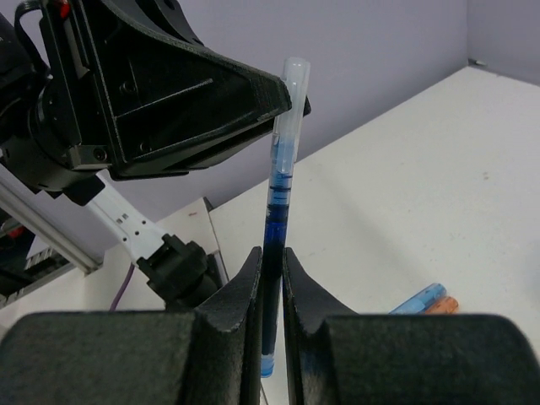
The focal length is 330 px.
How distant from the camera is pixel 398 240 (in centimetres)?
51.4

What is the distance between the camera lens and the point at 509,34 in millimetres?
687

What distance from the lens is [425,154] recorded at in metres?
0.62

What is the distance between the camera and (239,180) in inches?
31.36

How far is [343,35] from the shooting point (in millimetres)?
685

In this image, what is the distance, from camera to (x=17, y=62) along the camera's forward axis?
0.20 metres

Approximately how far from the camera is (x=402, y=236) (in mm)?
517

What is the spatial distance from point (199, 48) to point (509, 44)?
2.683 feet

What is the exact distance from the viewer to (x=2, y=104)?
20.1 cm

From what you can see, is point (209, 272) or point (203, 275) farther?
point (209, 272)

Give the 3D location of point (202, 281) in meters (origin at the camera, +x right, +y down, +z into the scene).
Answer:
(-0.115, 0.114, 0.513)

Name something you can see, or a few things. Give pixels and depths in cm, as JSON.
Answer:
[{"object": "orange marker", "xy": [444, 306], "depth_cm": 41.0}]

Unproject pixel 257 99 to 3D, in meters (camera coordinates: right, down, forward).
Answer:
(-0.007, -0.042, 0.128)

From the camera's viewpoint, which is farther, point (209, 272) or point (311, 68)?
point (311, 68)

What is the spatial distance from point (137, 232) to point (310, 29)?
1.667ft

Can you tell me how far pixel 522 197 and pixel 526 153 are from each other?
0.10 metres

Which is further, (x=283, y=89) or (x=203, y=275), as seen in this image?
(x=203, y=275)

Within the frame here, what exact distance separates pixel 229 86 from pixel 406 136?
0.63 meters
